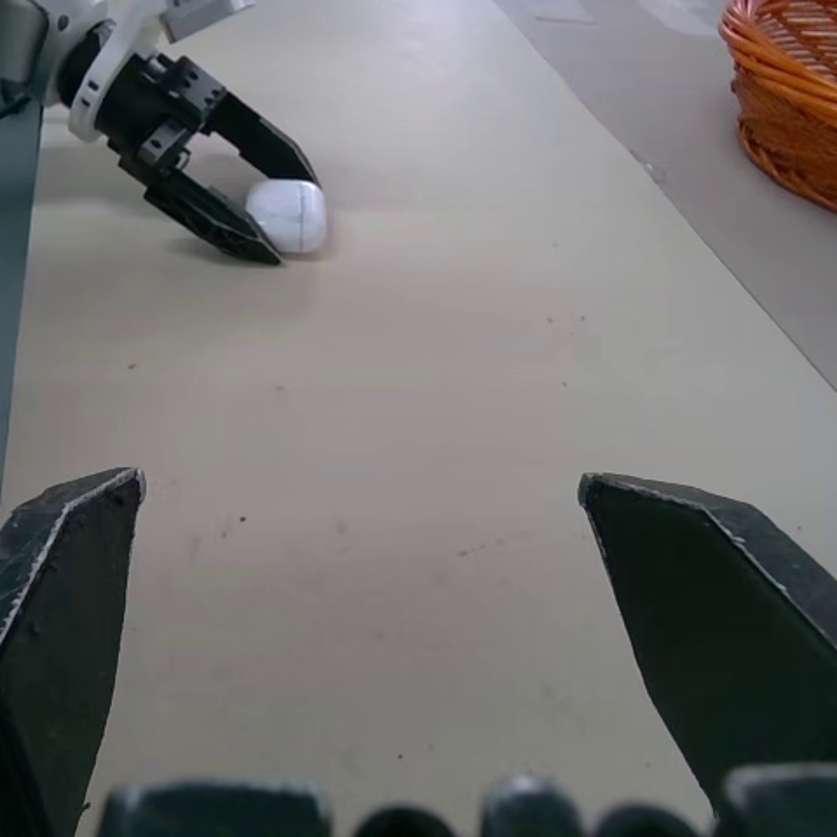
The physical width of the case at pixel (x=286, y=215) comes out to four centimetres.
The case at pixel (x=286, y=215) has a depth from the camera of thirty-five centimetres.
